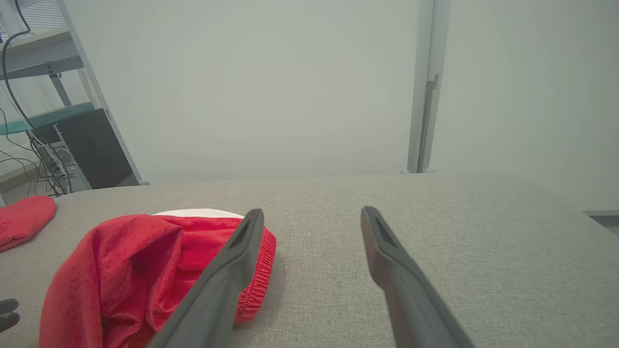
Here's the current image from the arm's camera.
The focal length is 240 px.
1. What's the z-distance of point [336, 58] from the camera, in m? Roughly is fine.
0.67 meters, roughly.
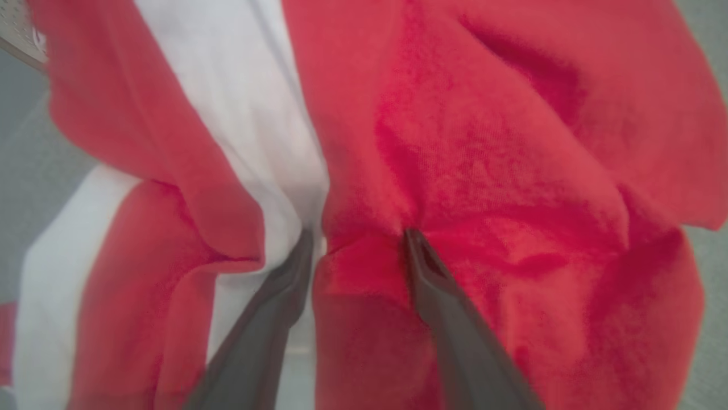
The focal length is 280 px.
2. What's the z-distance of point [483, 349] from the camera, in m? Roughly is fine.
0.06 meters, roughly.
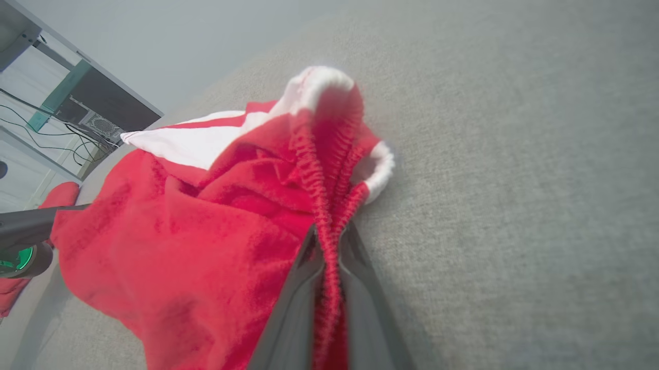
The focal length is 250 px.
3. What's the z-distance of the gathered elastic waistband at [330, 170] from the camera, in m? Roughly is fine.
0.10 meters, roughly.
